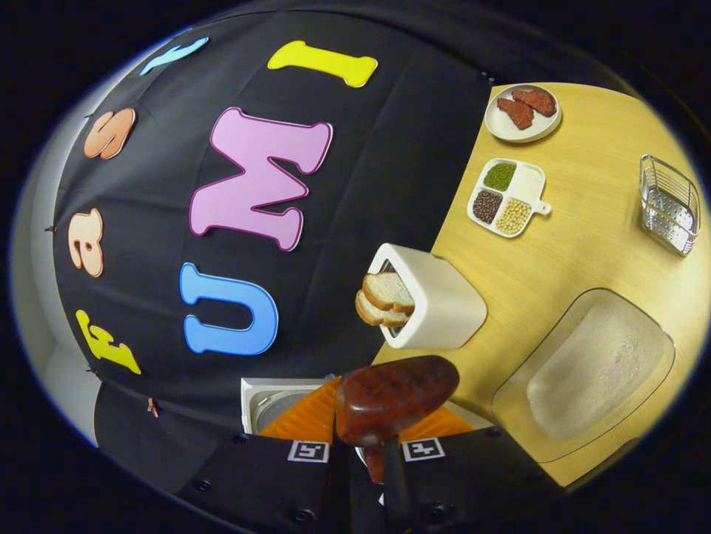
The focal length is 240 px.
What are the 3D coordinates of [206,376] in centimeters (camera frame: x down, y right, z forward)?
(43.2, -53.3, 62.9)

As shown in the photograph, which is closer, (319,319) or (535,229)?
(535,229)

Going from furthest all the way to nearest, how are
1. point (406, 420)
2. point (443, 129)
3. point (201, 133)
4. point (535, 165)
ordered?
point (443, 129) > point (201, 133) > point (535, 165) > point (406, 420)

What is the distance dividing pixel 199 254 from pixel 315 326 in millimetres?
393

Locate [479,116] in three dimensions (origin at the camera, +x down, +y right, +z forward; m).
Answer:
(-0.565, 0.398, 0.540)

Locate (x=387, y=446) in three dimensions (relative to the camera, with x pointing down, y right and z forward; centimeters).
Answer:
(7.7, 1.2, 6.4)

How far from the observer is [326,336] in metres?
0.67

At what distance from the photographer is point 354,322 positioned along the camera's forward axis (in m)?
0.68

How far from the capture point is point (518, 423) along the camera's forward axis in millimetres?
235

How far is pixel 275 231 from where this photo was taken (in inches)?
21.43

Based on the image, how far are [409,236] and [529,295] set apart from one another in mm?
379

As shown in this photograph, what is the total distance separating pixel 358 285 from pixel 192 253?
0.46m

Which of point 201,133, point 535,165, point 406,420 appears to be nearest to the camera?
point 406,420

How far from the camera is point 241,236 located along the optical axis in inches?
20.86

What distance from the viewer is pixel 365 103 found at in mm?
479

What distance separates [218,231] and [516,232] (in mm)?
644

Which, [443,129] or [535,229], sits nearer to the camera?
[535,229]

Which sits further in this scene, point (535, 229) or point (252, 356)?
point (252, 356)

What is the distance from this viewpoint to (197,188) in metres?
0.46

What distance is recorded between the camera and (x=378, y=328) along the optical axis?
2.306ft

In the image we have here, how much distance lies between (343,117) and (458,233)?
0.43 m

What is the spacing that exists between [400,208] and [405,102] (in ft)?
1.18

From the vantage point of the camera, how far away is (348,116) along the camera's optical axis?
48.6 cm
